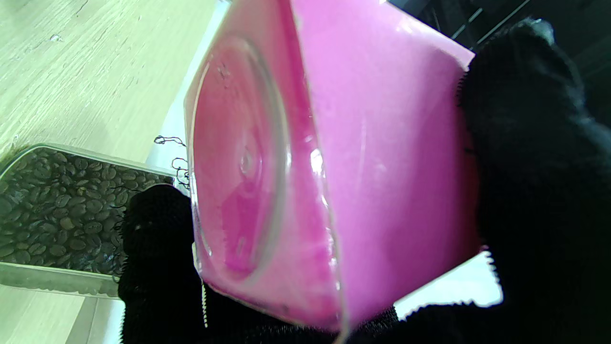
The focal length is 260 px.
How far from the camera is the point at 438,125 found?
0.068m

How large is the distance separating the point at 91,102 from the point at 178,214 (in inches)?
11.17

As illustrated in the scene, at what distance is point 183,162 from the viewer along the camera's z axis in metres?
0.613

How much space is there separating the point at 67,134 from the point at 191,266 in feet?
0.870

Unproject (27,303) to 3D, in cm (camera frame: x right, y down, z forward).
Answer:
(-28.0, 13.5, 26.1)

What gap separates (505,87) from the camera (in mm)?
57

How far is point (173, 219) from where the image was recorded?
0.293ft

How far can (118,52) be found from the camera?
0.313 m

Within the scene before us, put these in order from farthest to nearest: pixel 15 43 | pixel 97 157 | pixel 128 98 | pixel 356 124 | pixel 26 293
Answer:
pixel 128 98, pixel 26 293, pixel 97 157, pixel 15 43, pixel 356 124

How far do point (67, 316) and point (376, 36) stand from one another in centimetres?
52.3

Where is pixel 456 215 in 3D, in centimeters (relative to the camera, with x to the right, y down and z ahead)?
(4.1, 1.2, 6.9)

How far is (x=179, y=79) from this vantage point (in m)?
0.643

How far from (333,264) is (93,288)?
0.227 metres

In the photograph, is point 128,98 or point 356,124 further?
point 128,98

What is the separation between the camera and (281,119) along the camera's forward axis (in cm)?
6.2

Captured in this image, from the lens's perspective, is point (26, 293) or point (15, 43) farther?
point (26, 293)

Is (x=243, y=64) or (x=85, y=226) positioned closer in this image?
(x=243, y=64)

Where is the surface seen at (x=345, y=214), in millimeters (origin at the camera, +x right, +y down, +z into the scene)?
(10, 10, 60)

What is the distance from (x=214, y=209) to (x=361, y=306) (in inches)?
1.99

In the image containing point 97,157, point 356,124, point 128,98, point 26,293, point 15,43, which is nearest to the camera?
point 356,124

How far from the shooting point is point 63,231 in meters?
0.184

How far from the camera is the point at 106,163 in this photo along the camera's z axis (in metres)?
0.213

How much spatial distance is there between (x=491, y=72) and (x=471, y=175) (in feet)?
0.086
